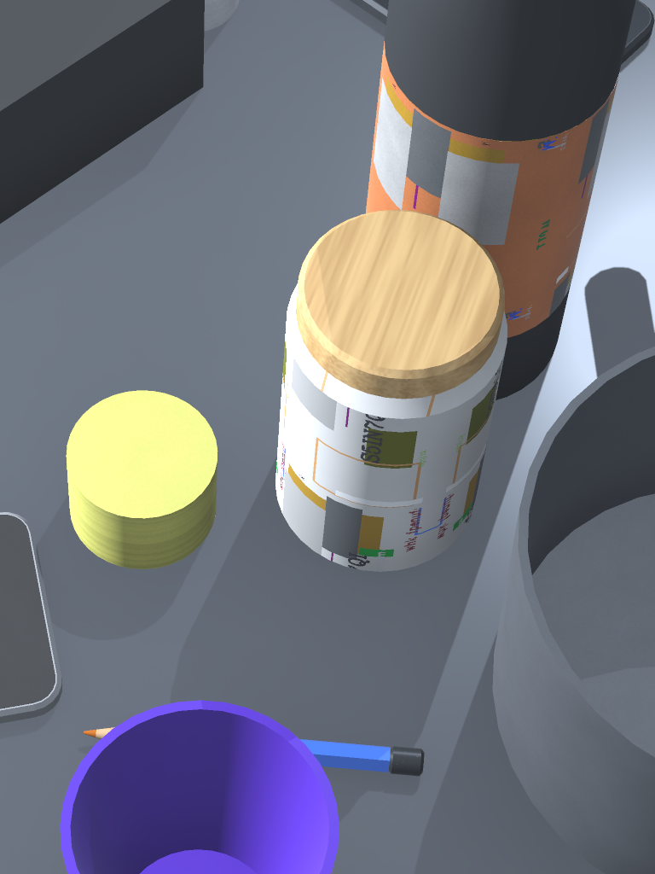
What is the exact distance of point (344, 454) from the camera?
2.620 feet

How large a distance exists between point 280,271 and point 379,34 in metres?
0.126

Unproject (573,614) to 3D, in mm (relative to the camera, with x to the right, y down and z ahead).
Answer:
(85, 61, 853)

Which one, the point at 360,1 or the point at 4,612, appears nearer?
the point at 4,612

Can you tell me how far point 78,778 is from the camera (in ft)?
2.385

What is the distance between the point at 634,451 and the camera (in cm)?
84.9

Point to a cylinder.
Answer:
(142, 479)

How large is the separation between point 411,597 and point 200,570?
73 millimetres

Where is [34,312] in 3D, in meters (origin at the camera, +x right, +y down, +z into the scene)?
(-0.108, -0.046, 0.914)

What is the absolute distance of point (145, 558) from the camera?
85.2 centimetres

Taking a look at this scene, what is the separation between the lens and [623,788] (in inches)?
29.62

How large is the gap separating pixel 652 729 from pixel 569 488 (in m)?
0.085

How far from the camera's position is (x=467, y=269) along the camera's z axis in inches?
30.78

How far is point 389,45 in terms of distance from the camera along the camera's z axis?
784 millimetres

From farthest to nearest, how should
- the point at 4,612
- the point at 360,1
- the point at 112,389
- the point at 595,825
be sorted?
the point at 360,1 → the point at 112,389 → the point at 4,612 → the point at 595,825

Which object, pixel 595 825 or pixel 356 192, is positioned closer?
pixel 595 825

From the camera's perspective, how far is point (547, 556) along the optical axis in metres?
0.865

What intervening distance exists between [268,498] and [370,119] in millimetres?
178
